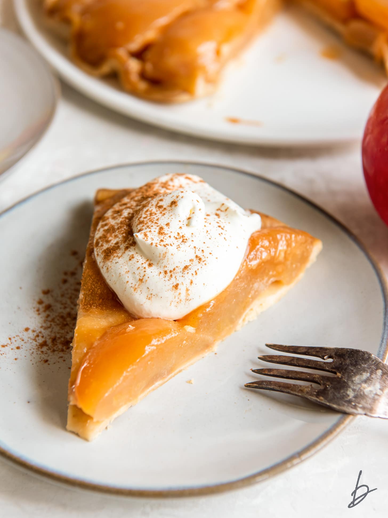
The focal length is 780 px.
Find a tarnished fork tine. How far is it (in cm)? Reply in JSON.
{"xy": [299, 362], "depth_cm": 30.8}
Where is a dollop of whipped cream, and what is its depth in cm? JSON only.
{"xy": [172, 245], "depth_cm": 32.0}
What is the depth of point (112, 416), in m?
0.294
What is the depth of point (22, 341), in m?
0.317
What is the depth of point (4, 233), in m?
0.359
